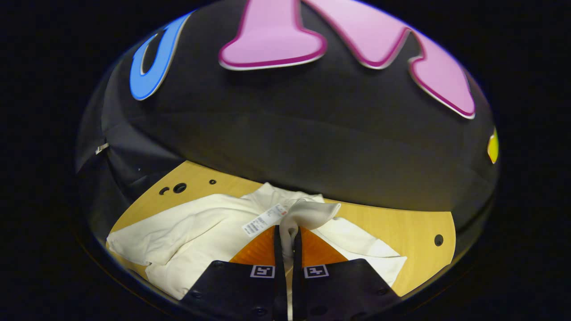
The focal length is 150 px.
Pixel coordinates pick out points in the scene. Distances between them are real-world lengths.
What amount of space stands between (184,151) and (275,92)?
43.0 centimetres

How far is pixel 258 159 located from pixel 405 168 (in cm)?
28.7

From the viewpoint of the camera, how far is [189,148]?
36.7cm

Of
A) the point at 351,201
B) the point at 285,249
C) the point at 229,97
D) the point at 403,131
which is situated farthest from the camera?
the point at 351,201

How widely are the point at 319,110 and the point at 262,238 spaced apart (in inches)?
6.81

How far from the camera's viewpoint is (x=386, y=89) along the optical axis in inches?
4.34

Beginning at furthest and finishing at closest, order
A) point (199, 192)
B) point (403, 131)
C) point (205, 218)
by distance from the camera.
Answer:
point (199, 192) → point (205, 218) → point (403, 131)

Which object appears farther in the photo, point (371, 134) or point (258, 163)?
point (258, 163)

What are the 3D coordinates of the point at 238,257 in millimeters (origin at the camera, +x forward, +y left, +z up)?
(76, 34, -75)

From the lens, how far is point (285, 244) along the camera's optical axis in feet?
0.334

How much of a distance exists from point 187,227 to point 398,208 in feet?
1.822

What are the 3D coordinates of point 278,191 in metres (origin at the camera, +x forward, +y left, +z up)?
(0.379, 0.022, -0.084)

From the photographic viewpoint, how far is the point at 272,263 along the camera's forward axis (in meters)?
0.071

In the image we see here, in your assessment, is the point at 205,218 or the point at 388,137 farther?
the point at 205,218

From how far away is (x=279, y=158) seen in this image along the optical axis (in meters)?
0.268

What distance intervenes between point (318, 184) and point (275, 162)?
108 millimetres

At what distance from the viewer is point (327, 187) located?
30.4cm

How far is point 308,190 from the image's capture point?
34.2cm

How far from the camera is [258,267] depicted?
0.063 meters

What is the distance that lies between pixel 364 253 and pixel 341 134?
0.236 meters

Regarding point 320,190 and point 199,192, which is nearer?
point 320,190

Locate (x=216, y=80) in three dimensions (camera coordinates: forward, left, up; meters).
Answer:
(0.158, 0.104, 0.140)

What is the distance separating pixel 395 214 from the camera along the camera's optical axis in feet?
0.948
